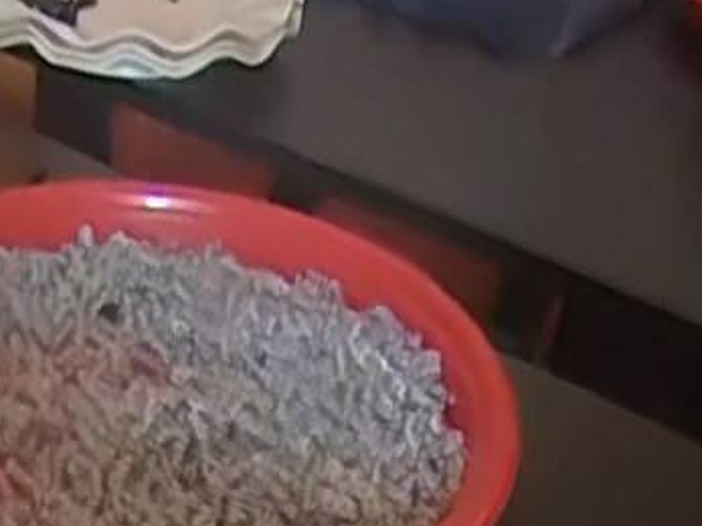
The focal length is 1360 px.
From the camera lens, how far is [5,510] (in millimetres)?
392

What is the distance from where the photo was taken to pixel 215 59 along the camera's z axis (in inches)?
26.13

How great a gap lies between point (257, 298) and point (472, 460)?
104 mm

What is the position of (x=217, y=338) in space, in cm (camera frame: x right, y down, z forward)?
(-4.6, 2.6, 46.6)

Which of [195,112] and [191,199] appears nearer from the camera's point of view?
[191,199]

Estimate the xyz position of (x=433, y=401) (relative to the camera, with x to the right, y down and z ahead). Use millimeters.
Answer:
(28, 47, 464)

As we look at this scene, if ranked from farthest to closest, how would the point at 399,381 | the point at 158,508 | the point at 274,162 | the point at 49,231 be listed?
the point at 274,162
the point at 49,231
the point at 399,381
the point at 158,508

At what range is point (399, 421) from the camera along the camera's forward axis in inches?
17.66

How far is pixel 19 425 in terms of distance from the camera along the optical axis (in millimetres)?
429

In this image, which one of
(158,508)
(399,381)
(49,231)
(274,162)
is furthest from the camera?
(274,162)

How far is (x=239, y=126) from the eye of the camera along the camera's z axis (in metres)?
0.67

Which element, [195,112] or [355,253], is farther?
[195,112]

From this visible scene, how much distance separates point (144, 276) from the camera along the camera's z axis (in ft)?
1.67

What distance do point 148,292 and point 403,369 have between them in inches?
4.03

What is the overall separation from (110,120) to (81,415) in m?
0.30

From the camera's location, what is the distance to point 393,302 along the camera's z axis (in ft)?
1.67

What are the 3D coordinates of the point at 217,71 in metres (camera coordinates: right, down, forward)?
(-0.065, -0.093, 0.668)

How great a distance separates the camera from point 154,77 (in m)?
0.66

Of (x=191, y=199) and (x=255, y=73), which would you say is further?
(x=255, y=73)

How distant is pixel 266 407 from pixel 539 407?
12.6 cm

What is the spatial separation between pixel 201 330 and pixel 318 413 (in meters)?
0.06

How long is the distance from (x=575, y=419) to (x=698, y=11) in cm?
38.2

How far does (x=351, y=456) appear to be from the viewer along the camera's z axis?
43.1 centimetres
